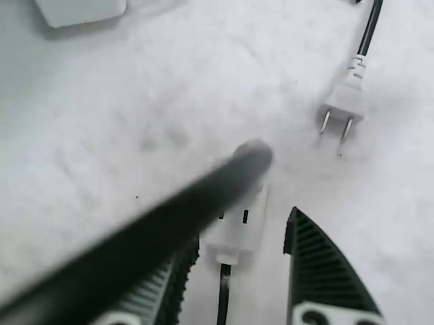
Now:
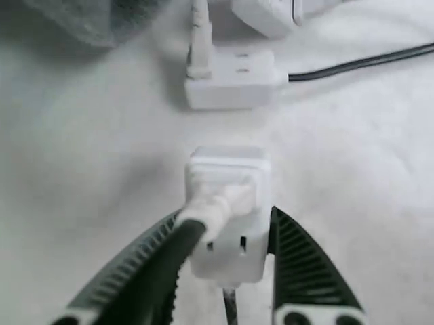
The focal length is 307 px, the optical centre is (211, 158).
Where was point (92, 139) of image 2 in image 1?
out of view
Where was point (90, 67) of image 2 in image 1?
out of view
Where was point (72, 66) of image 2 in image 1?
out of view
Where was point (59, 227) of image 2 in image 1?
out of view
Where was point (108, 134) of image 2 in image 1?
out of view
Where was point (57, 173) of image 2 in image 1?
out of view
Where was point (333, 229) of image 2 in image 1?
[194, 102]
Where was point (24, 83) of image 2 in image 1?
out of view
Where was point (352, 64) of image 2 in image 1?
out of view
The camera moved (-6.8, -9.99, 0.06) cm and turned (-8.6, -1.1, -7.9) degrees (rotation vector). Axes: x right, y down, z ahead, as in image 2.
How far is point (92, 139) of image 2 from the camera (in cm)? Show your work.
Same point in image 1: out of view, so can't triangulate
Depth ≈ 18.7 cm
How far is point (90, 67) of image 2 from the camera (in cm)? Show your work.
Same point in image 1: out of view, so can't triangulate
Depth ≈ 18.6 cm
